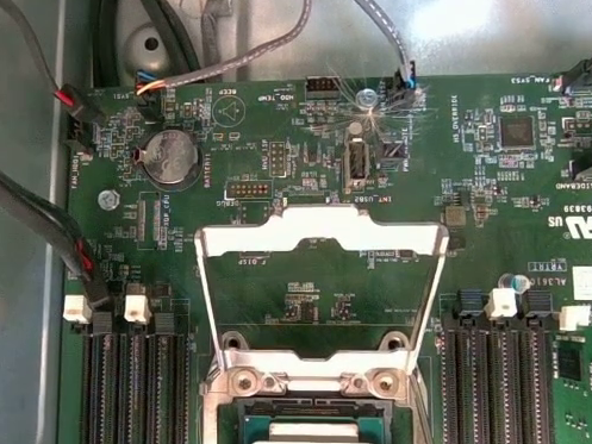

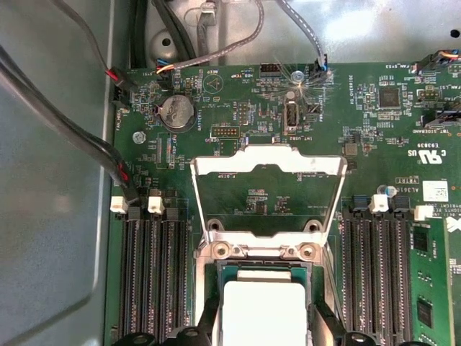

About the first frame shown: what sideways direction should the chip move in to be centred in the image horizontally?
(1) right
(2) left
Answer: 2
